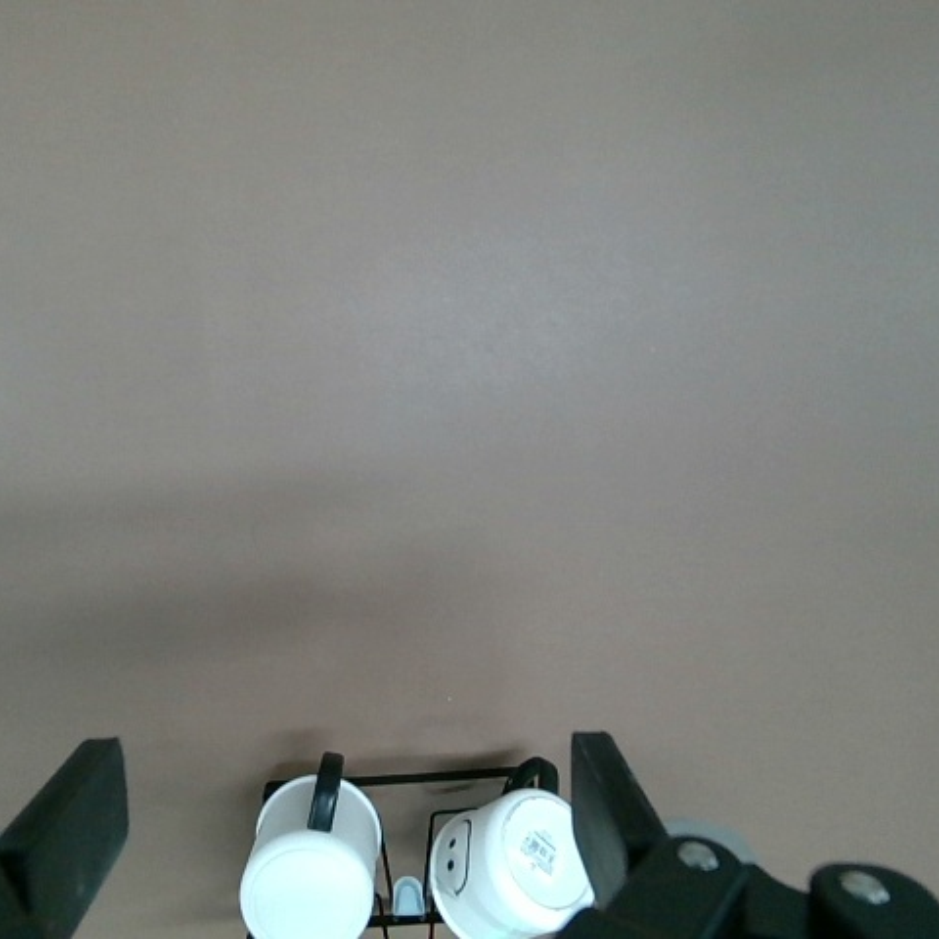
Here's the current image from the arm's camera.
Input: fingertips—the cup at (306,889) distance?
Output: Around 0.374 metres.
